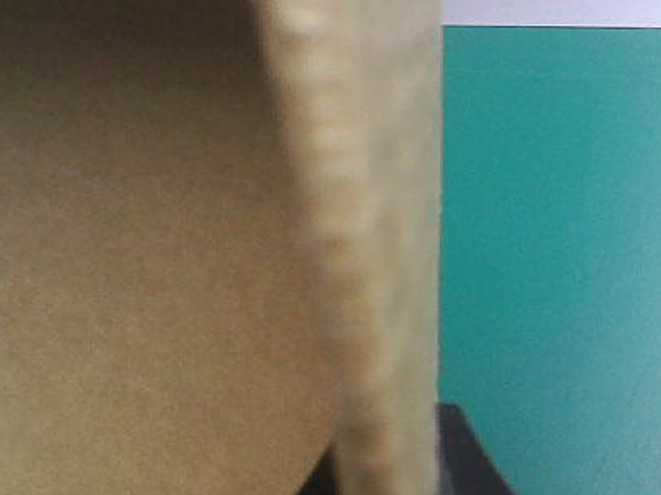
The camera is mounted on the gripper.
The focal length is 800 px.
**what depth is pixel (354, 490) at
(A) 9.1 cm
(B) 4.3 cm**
(A) 9.1 cm

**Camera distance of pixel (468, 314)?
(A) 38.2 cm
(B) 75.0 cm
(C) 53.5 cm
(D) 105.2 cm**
(C) 53.5 cm

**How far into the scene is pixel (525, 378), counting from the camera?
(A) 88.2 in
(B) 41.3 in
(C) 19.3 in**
(C) 19.3 in

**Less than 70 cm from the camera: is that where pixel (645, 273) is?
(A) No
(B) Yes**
(B) Yes

